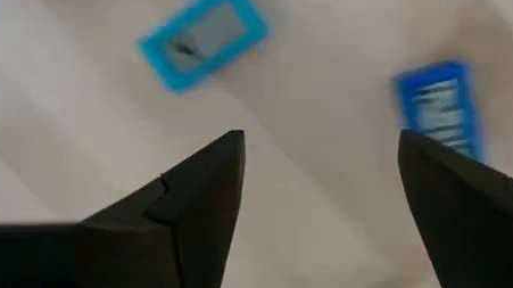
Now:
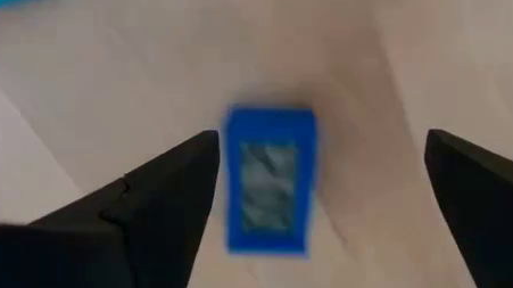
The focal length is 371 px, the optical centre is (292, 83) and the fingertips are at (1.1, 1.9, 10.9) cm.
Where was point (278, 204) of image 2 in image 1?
[451, 133]
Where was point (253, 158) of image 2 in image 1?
[421, 103]
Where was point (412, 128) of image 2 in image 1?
out of view
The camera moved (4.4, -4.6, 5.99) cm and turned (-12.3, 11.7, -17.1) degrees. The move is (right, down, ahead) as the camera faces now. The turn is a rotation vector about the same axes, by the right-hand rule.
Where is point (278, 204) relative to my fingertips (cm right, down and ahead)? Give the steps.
In image 1: (451, 133)
Lens distortion: small
Corrected for the turn = (451, 133) rotated by (12.3, -11.7, 17.1) degrees = (358, 84)
Parallax in y = 84 - 204 = -120 px
Pixels from centre = 84 - 83 = 1 px
Depth = (focal length * move down - pixels from centre * move ahead) / parallax = (371 * (-4.6) - 1 * 5.99) / (-120) = (-1706.6 - 5.99) / (-120) = -1712.59 / (-120) = 14.3 cm
Right of the camera = (x - centre x) * depth / focal length = (278 - 292) * 14.3 / 371 = -0.5 cm
Down from the camera = (y - centre y) * depth / focal length = (204 - 83) * 14.3 / 371 = 4.7 cm
From the fingertips = (right, down, depth) - fingertips = (-0.5, 4.7, 14.3) - (1.1, 1.9, 10.9) = (-1.6, 2.8, 3.4) cm
Would the fingertips close on that exact spot? no
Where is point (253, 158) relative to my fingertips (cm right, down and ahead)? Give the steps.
In image 1: (421, 103)
Lens distortion: small
Corrected for the turn = (421, 103) rotated by (12.3, -11.7, 17.1) degrees = (342, 49)
Parallax in y = 49 - 158 = -109 px
Pixels from centre = 49 - 83 = -34 px
Depth = (focal length * move down - pixels from centre * move ahead) / parallax = (371 * (-4.6) - (-34) * 5.99) / (-109) = (-1706.6 - (-203.66)) / (-109) = -1502.94 / (-109) = 13.8 cm
Right of the camera = (x - centre x) * depth / focal length = (253 - 292) * 13.8 / 371 = -1.5 cm
Down from the camera = (y - centre y) * depth / focal length = (158 - 83) * 13.8 / 371 = 2.8 cm
From the fingertips = (right, down, depth) - fingertips = (-1.5, 2.8, 13.8) - (1.1, 1.9, 10.9) = (-2.6, 0.9, 2.9) cm
Would the fingertips close on that exact spot? no
